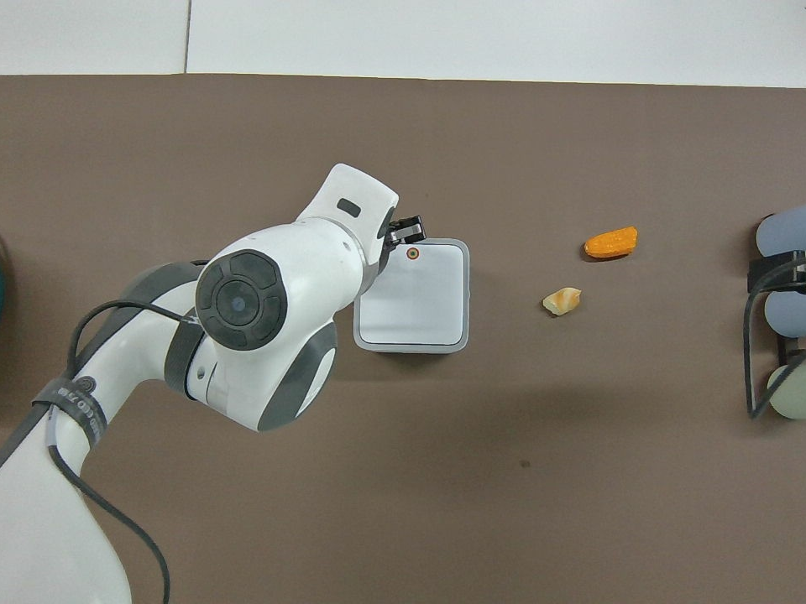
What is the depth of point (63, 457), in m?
0.400
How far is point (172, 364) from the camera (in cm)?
46.8
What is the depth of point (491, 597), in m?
0.821
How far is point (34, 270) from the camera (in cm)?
88.4
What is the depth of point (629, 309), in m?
0.885
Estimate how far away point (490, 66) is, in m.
0.938
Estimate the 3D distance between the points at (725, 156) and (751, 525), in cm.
56.8
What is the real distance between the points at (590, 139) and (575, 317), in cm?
29.1
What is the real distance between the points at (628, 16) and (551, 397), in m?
0.646
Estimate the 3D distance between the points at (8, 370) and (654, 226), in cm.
100.2
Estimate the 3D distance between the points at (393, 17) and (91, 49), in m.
0.497
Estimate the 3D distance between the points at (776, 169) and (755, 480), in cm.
48.8
